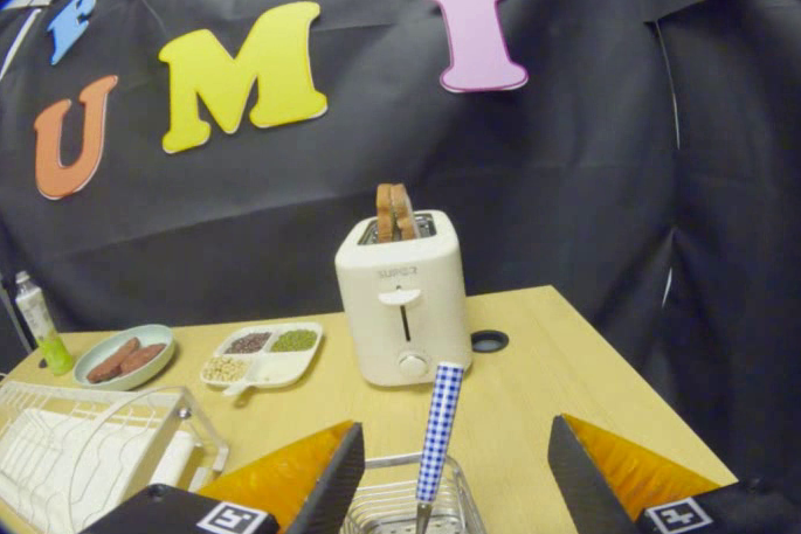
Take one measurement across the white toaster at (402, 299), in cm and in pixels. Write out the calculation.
Actual size ≈ 11.6 cm
Edge pixels: (343, 308), (465, 290)
Size in pixels = √((465 − 343)² + (308 − 290)²) = 123 px
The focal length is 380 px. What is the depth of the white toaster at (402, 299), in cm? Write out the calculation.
Distance = focal length × actual size / size in pixels = 380 × 11.6 / 123 = 35.8 cm
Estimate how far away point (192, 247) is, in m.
0.595
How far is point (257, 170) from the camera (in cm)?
57.8
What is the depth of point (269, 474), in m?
0.094
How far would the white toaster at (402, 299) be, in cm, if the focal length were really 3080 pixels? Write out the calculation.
Distance = focal length × actual size / size in pixels = 3080 × 11.6 / 123 = 290.5 cm
